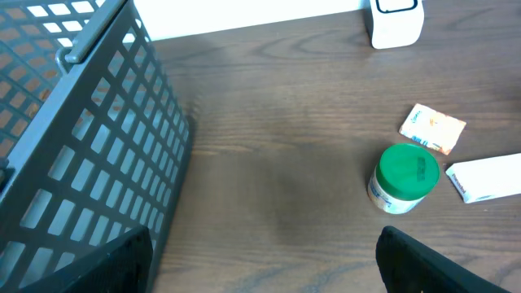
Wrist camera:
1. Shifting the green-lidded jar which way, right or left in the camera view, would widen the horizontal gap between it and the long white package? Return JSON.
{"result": "left"}
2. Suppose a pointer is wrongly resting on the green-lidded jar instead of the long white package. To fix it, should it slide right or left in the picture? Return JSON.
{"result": "right"}
